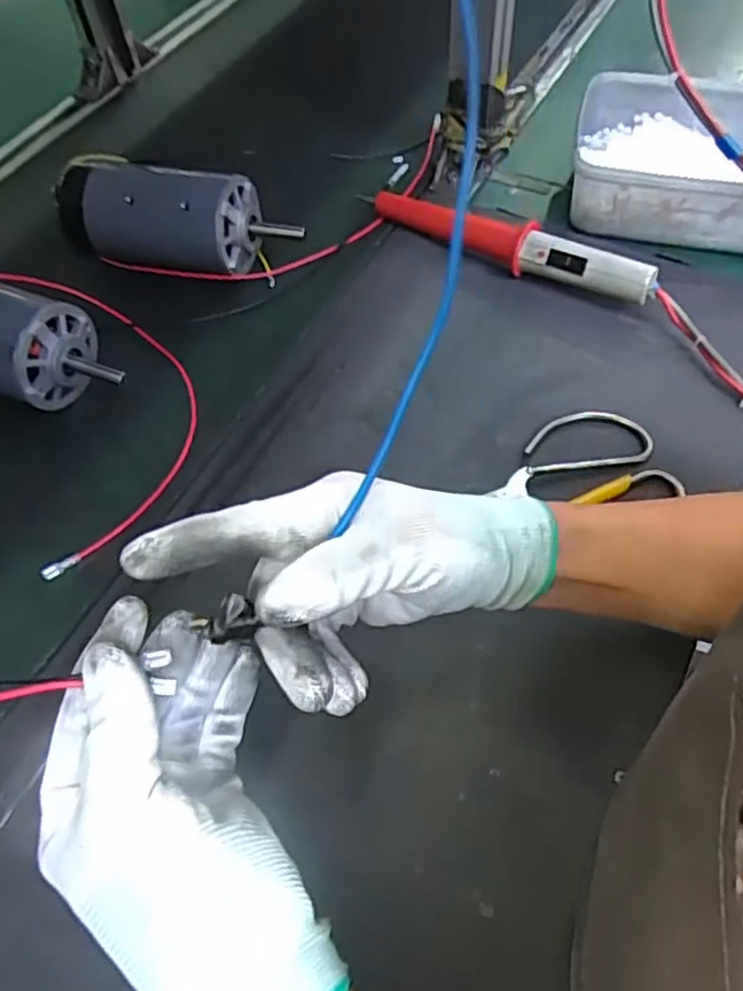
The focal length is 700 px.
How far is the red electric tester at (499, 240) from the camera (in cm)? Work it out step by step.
Opposite edges: (376, 213), (657, 280)
Physical size ≈ 23.8 cm
Apparent size = √((657 - 376)² + (280 - 213)²) = 289 px
Distance = focal length · physical size / apparent size = 700 · 23.8 / 289 = 57.6 cm
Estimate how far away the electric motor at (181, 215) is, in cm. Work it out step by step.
Opposite edges: (55, 200), (304, 238)
Physical size ≈ 21.4 cm
Apparent size = √((304 - 55)² + (238 - 200)²) = 252 px
Distance = focal length · physical size / apparent size = 700 · 21.4 / 252 = 59.4 cm
